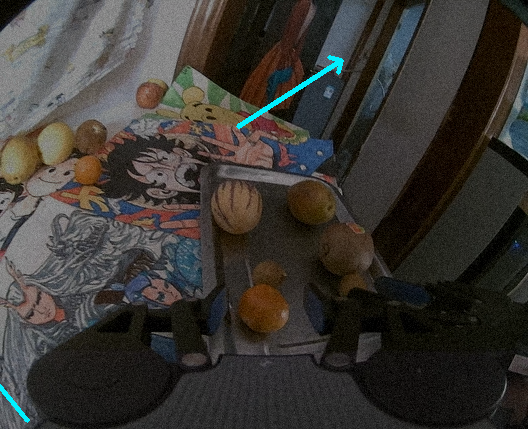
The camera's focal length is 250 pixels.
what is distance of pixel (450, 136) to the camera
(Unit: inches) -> Around 26.4 inches.
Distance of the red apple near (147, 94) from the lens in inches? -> Around 16.4 inches.
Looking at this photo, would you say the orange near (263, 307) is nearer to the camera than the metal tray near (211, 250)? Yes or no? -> Yes.
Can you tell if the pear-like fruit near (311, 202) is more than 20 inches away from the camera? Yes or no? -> No.
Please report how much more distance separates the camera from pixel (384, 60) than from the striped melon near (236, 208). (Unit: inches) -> Around 58.5 inches.
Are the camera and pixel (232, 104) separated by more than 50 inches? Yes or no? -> No.
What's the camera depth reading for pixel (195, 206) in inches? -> Around 10.3 inches.
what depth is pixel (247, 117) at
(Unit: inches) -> Around 21.7 inches.
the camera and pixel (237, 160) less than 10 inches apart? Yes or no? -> No.
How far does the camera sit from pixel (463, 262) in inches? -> Around 21.3 inches.
